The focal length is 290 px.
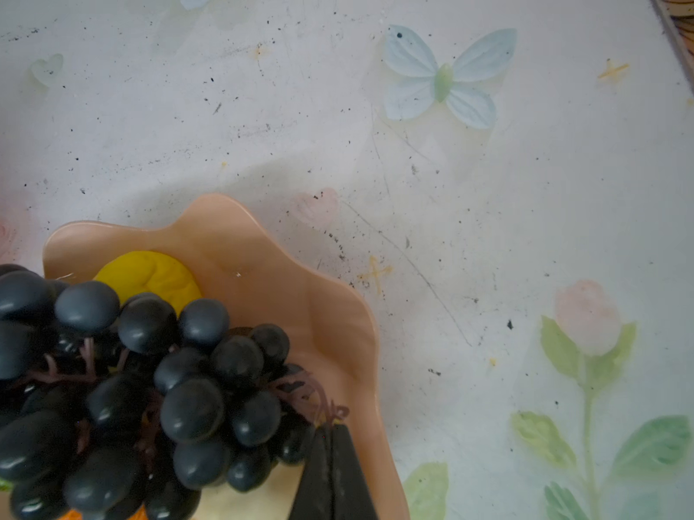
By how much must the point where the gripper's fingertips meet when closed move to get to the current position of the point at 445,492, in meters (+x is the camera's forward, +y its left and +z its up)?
(0.090, -0.067, -0.084)

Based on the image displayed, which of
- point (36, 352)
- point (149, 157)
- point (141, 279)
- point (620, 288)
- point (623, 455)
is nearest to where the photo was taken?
point (36, 352)

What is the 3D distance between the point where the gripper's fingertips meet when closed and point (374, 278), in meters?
0.13

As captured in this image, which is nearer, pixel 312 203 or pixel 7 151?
pixel 312 203

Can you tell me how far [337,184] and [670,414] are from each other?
0.26 metres

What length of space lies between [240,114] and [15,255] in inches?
8.62

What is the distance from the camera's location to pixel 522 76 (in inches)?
9.52

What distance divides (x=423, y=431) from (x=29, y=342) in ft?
0.67

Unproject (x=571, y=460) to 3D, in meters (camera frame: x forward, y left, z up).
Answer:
(0.184, -0.139, -0.117)

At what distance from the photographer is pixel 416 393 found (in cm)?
19.6

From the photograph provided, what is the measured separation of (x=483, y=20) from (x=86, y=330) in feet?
1.09

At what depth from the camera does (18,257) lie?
0.755ft

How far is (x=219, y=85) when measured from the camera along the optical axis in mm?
254

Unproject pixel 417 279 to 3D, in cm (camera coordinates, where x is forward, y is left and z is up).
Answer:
(21.2, -5.0, -1.3)

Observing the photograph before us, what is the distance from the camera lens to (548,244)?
0.21 metres

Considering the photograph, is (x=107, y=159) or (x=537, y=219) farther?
(x=107, y=159)

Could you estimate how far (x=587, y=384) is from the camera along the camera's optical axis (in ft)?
0.63

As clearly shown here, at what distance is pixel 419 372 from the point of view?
0.20 metres

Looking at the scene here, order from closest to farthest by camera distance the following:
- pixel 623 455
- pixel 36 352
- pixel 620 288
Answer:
pixel 36 352 < pixel 623 455 < pixel 620 288

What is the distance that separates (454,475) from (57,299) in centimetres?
22.9

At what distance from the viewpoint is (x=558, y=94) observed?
0.24 m

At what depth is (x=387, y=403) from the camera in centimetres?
19.6

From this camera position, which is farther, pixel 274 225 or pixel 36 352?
pixel 274 225

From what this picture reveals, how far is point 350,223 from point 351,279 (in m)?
0.04

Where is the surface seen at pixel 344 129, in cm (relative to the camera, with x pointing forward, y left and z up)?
(23.9, 0.3, 9.7)

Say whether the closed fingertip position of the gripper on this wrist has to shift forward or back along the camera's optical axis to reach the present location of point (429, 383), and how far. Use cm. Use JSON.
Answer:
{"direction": "forward", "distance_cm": 10.4}

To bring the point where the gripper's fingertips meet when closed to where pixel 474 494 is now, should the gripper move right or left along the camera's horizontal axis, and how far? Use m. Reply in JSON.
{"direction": "right", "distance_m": 0.085}
